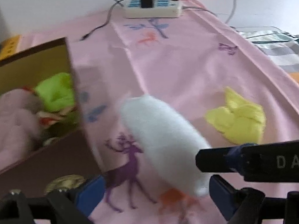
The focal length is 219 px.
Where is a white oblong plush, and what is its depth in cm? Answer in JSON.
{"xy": [164, 147], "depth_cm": 24.3}
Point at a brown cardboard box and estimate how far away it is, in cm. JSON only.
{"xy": [76, 165], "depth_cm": 19.7}
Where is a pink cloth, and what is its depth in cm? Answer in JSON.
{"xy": [187, 67], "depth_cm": 41.6}
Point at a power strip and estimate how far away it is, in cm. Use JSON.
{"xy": [153, 11], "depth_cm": 56.3}
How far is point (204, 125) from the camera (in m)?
0.32
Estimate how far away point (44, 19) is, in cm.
54.2
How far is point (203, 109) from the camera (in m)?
0.34
